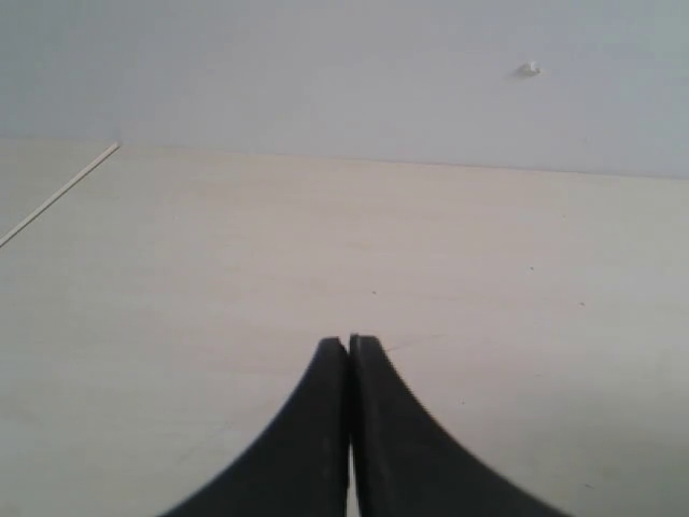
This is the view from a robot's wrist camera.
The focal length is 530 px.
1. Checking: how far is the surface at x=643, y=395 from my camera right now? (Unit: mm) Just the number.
360
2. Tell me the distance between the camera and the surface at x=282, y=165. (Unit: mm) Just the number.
666
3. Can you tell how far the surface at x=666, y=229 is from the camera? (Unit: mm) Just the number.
551
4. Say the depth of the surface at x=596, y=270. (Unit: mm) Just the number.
484
